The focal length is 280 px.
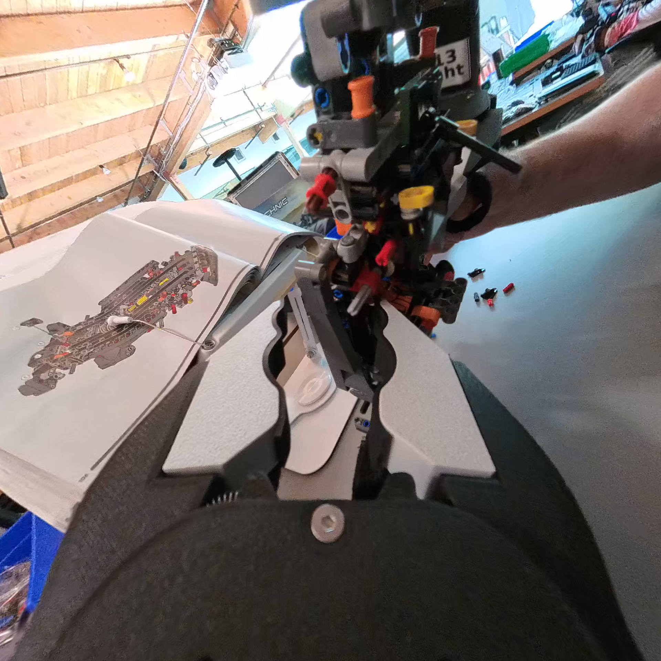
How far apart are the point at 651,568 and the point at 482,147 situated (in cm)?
22.1

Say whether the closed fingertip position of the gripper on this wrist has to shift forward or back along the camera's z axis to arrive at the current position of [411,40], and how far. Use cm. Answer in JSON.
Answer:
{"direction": "forward", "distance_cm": 3.3}

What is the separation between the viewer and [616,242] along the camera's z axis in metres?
0.309

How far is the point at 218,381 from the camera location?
3.31 inches

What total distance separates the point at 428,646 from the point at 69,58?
521.2cm

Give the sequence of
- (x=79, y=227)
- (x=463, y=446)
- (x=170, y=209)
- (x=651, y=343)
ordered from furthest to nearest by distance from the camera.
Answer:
1. (x=79, y=227)
2. (x=170, y=209)
3. (x=651, y=343)
4. (x=463, y=446)

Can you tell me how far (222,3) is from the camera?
3.654 m

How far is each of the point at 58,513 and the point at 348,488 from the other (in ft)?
0.707

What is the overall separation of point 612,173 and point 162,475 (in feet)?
1.288

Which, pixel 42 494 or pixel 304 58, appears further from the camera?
pixel 42 494

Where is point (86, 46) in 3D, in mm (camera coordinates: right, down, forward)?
(-2457, -2859, 2797)

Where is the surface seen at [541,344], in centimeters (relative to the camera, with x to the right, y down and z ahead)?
(20.3, 1.4, 26.7)

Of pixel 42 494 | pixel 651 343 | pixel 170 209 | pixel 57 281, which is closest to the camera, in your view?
pixel 42 494

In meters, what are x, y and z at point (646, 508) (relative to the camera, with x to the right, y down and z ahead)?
(0.177, 0.100, 0.155)

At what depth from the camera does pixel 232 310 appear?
0.280 m

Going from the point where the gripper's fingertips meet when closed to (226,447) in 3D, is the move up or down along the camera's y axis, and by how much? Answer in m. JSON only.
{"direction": "down", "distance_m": 0.043}

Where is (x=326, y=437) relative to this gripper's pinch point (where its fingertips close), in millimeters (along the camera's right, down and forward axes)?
(-4, 142, 178)

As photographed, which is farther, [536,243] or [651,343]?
[536,243]

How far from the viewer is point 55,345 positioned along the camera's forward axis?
0.760ft

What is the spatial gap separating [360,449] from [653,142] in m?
0.380

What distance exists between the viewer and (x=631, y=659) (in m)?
0.039

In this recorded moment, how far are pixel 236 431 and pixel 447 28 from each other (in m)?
0.270

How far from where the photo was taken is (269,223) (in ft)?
1.194

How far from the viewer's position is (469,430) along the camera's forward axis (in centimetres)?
7.0

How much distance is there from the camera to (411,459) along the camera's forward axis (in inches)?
2.55

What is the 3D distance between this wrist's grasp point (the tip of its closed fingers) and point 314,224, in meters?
0.674

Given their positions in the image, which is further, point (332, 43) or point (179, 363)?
point (179, 363)
